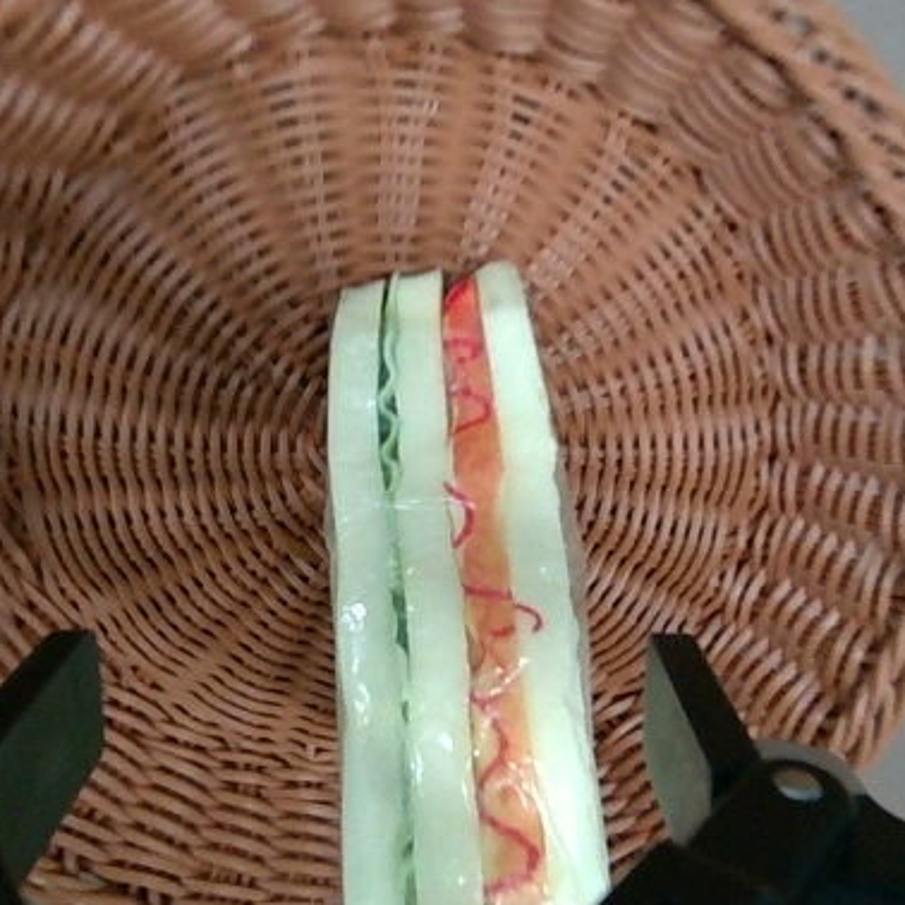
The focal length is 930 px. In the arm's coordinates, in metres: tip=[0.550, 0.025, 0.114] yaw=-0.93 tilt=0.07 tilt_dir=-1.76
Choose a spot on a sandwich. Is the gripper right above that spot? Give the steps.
Sandwich: pixel (456, 580)
Going straight down, the gripper lands at: (383, 565)
Offset right in the picture: about 0.015 m
Offset up in the picture: about -0.002 m
Picture right, in the arm's axes = (cos(yaw), sin(yaw)) = (cos(-0.93), sin(-0.93)) = (0.598, -0.802)
Picture up, in the arm's axes = (-sin(yaw), cos(yaw)) = (0.802, 0.598)
Move = offset right * picture right + offset up * picture up = 0.015 * (0.598, -0.802) + (-0.002) * (0.802, 0.598) = (0.007, -0.013) m
Goal = tip + move = (0.550, 0.025) + (0.007, -0.013) = (0.557, 0.012) m
Distance to move = sqrt(0.007^2 + (-0.013)^2) = 0.015 m
Lined up (within 0.02 m)? 0.015 < 0.02, so yes
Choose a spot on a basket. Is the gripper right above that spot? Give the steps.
Basket: pixel (111, 362)
Going straight down, the gripper lands at: (383, 565)
Offset right in the picture: about -0.074 m
Offset up in the picture: about 0.029 m
Picture right, in the arm's axes = (cos(yaw), sin(yaw)) = (cos(-0.93), sin(-0.93)) = (0.598, -0.802)
Picture up, in the arm's axes = (-sin(yaw), cos(yaw)) = (0.802, 0.598)
Move = offset right * picture right + offset up * picture up = -0.074 * (0.598, -0.802) + 0.029 * (0.802, 0.598) = (-0.021, 0.077) m
Goal = tip + move = (0.550, 0.025) + (-0.021, 0.077) = (0.529, 0.102) m
Distance to move = sqrt((-0.021)^2 + 0.077^2) = 0.080 m
Lined up (within 0.02 m)? 0.080 >= 0.02, so no
